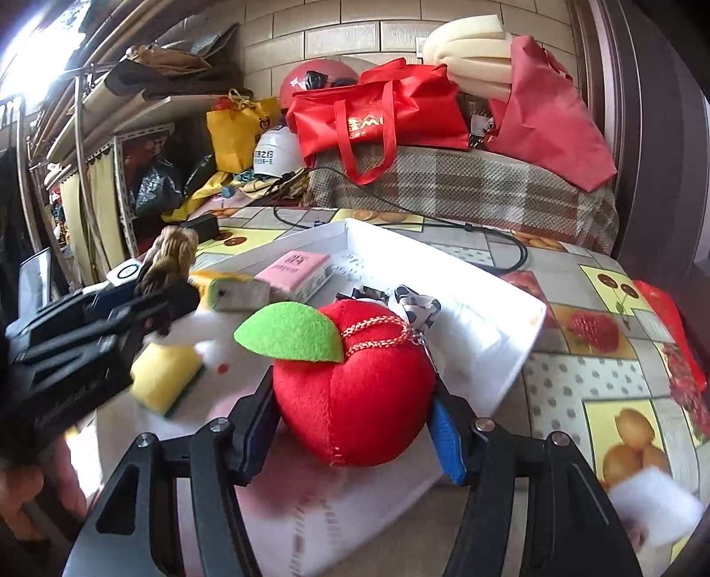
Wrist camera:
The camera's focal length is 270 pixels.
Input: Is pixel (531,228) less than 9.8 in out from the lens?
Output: No
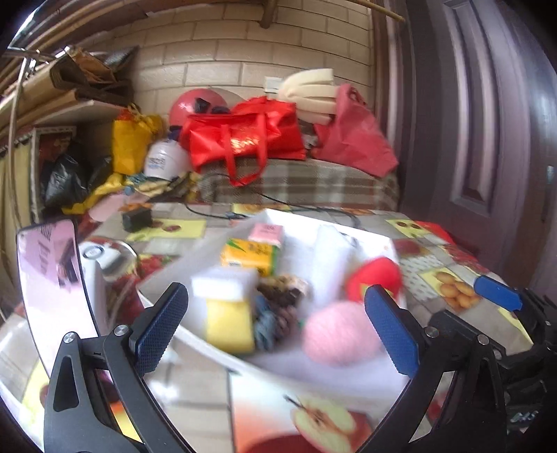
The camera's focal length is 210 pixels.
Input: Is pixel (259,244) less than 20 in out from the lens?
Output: Yes
